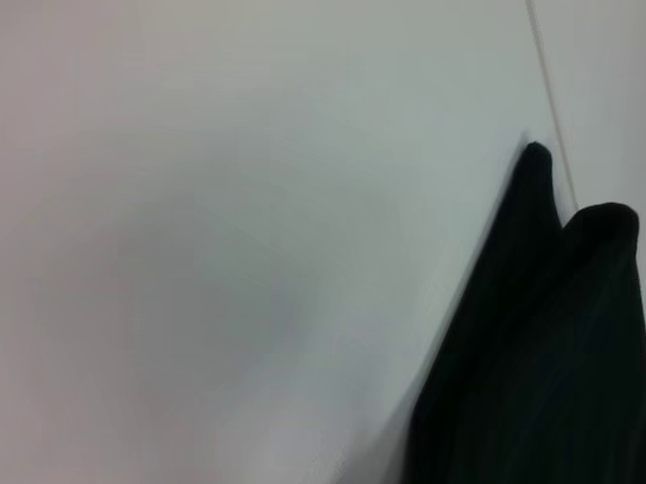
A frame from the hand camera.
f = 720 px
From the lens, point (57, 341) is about 4.8 inches away.
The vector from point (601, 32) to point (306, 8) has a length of 10.7 inches.
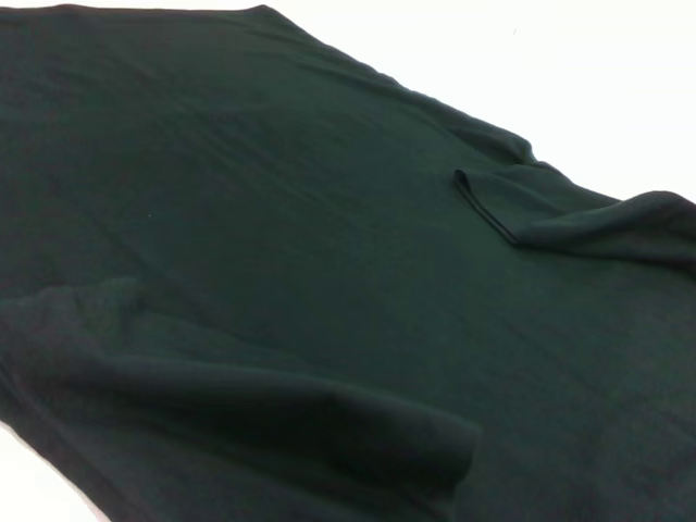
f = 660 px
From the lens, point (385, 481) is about 10.6 inches away.
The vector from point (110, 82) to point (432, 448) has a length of 15.4 inches.
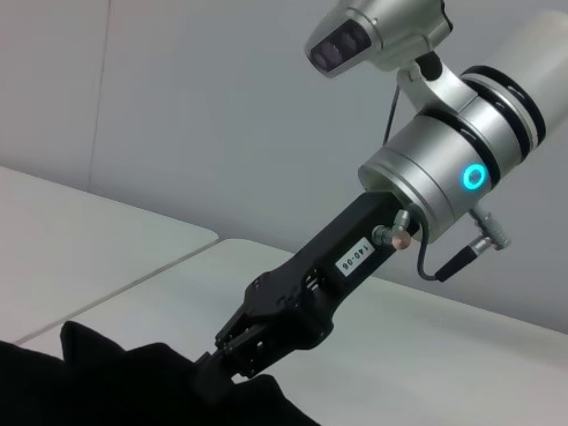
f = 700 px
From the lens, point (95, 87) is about 35.8 inches away.
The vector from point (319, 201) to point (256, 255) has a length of 4.3 inches.
